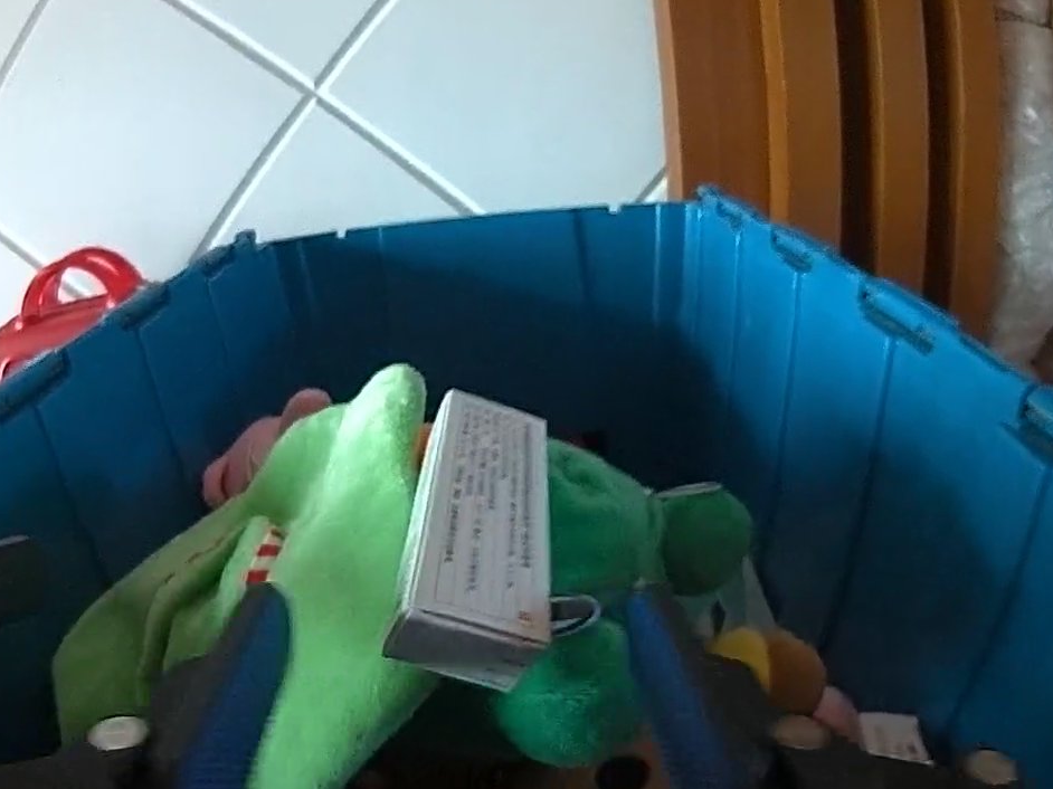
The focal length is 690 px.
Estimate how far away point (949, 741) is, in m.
0.16
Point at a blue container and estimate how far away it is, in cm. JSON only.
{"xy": [990, 567], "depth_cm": 15.9}
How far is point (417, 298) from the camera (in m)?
0.57
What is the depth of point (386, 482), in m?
0.17
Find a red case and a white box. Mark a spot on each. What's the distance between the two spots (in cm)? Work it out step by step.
Red case: at (47, 320), depth ≈ 70.0 cm
White box: at (475, 547), depth ≈ 12.4 cm
Difference in the image plane ≈ 50.3 cm
Depth difference = 70.0 − 12.4 = 57.6 cm
Distance = √(difference in the image plane² + depth difference²) = √(50.3² + 57.6²) = 76.5 cm
